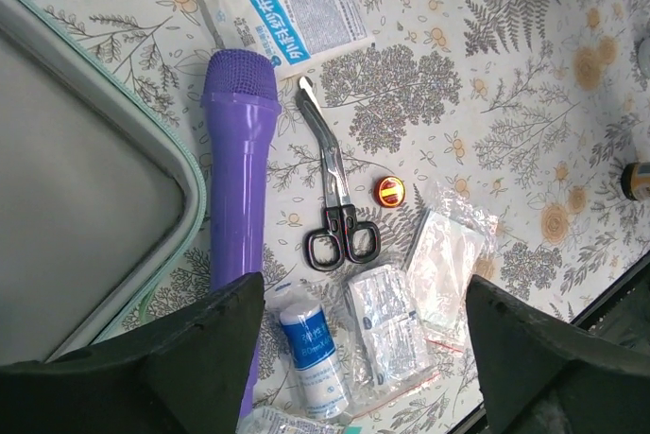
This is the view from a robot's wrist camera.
**What's the remaining forward stroke to the white gauze packet near [302, 32]? (in cm) Answer in a sentence.**
Along where the gripper points, the separation between its tips and the white gauze packet near [302, 32] is 20.5 centimeters.

**Which direction and how far sideways to align the fingertips with the white gauze packet near [302, 32]? (in cm) Answer in a sentence.**
Measured sideways from the fingers, the position of the white gauze packet near [302, 32] is 4.3 centimeters to the left.

